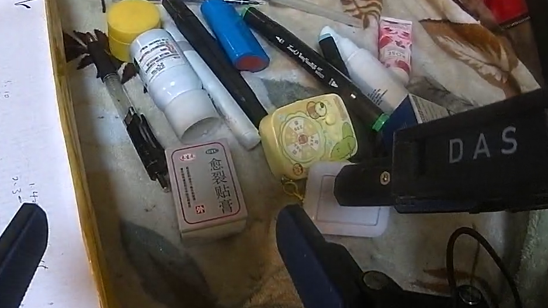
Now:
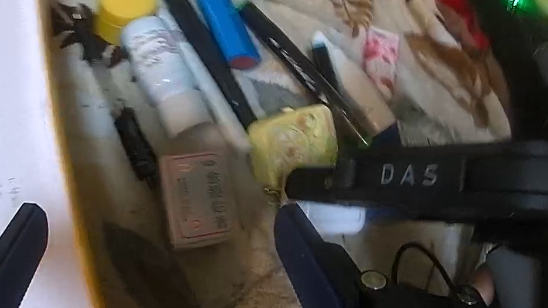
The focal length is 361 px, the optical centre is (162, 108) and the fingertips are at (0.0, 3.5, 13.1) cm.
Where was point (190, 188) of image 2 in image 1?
[193, 175]
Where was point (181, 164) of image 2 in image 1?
[184, 155]
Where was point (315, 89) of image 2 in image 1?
[325, 77]
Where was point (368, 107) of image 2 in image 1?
[383, 89]
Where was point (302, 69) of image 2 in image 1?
[309, 60]
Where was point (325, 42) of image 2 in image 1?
[331, 34]
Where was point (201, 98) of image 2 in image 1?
[206, 97]
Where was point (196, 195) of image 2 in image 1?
[199, 182]
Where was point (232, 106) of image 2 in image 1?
[238, 101]
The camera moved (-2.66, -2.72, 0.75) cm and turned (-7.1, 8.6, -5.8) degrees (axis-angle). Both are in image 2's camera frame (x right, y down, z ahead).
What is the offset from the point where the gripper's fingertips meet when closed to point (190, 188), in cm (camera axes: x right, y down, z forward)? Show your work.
In image 1: (193, 175)
Lens distortion: small
With the camera's turn undone = (193, 175) rotated by (7.1, -8.6, 5.8) degrees = (134, 130)
Shift in y = 130 - 188 = -58 px
Pixels from centre = 130 - 108 = 22 px
Depth = (focal length * move down - pixels from centre * move ahead) / shift = (361 * (-2.72) - 22 * 0.75) / (-58) = (-981.92 - 16.5) / (-58) = -998.42 / (-58) = 17.2 cm
Right of the camera = (x - centre x) * depth / focal length = (190 - 162) * 17.2 / 361 = 1.3 cm
Down from the camera = (y - centre y) * depth / focal length = (188 - 108) * 17.2 / 361 = 3.8 cm
Offset = (right, down, depth) - fingertips = (1.3, 3.8, 17.2) - (0.0, 3.5, 13.1) = (1.3, 0.3, 4.1) cm
Would the fingertips close on that exact spot? no
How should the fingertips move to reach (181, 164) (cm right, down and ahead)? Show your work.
In image 1: (184, 155)
Lens distortion: small
With the camera's turn undone = (184, 155) rotated by (7.1, -8.6, 5.8) degrees = (127, 109)
Shift in y = 109 - 164 = -55 px
Pixels from centre = 109 - 108 = 1 px
Depth = (focal length * move down - pixels from centre * move ahead) / shift = (361 * (-2.72) - 1 * 0.75) / (-55) = (-981.92 - 0.75) / (-55) = -982.67 / (-55) = 17.9 cm
Right of the camera = (x - centre x) * depth / focal length = (181 - 162) * 17.9 / 361 = 0.9 cm
Down from the camera = (y - centre y) * depth / focal length = (164 - 108) * 17.9 / 361 = 2.8 cm
Offset = (right, down, depth) - fingertips = (0.9, 2.8, 17.9) - (0.0, 3.5, 13.1) = (0.9, -0.7, 4.8) cm
Would the fingertips close on that exact spot? no
